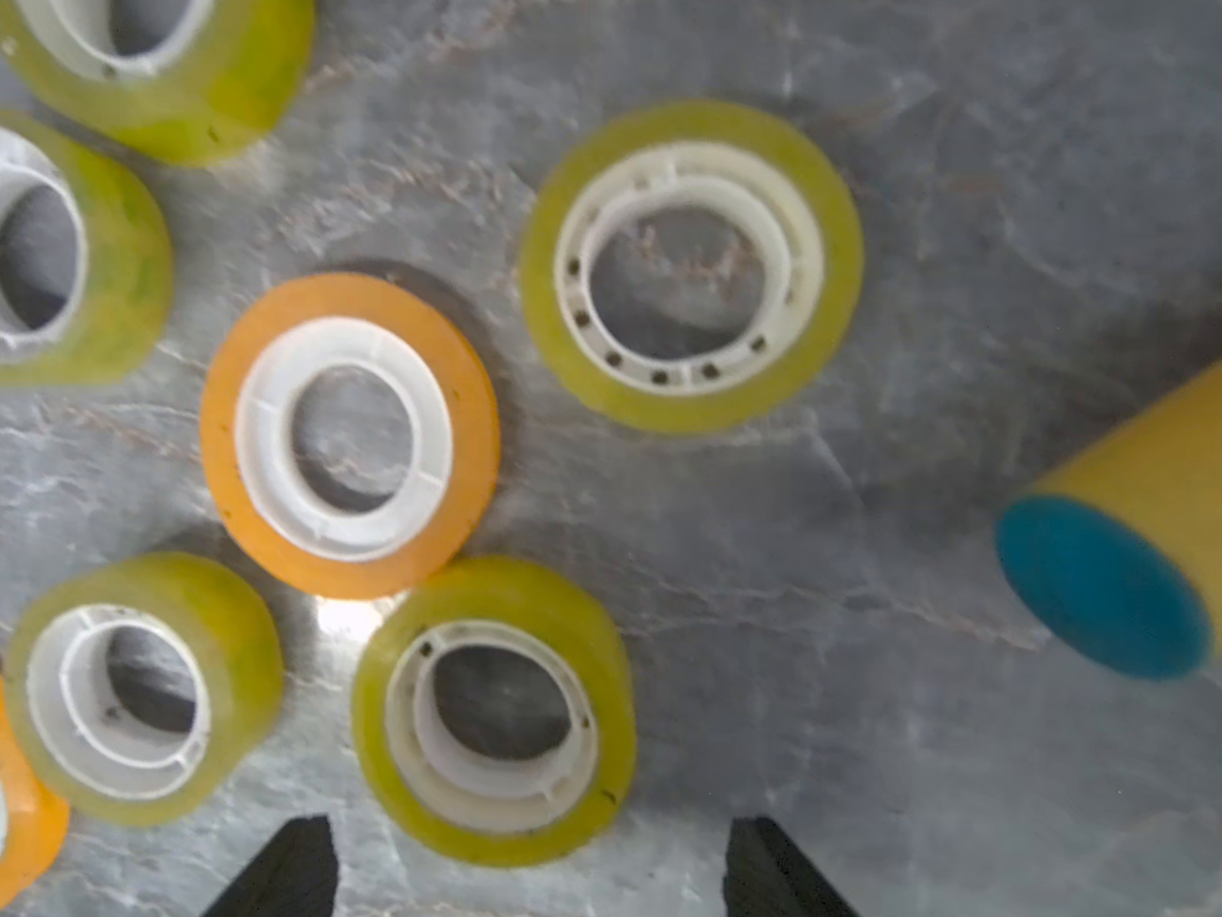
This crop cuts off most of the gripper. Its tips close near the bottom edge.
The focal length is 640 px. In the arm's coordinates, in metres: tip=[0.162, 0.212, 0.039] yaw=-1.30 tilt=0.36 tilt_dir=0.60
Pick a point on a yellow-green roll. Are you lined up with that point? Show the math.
Yellow-green roll: pixel (496, 714)
Spot straight below the gripper: (536, 794)
Error right in the image ~ -0.010 m
Error up in the image ~ 0.007 m
Image right, in the arm's axes = (cos(yaw), sin(yaw)) = (cos(-1.30), sin(-1.30)) = (0.267, -0.964)
Image up, in the arm's axes = (-sin(yaw), cos(yaw)) = (0.964, 0.267)
Move = error right * image right + error up * image up = -0.010 * (0.267, -0.964) + 0.007 * (0.964, 0.267) = (0.004, 0.012) m
Target = tip + move = (0.162, 0.212) + (0.004, 0.012) = (0.166, 0.224) m
Distance to move = sqrt(0.004**2 + 0.012**2) = 0.013 m
Lined up (within 0.02 m)? 0.013 < 0.02, so yes
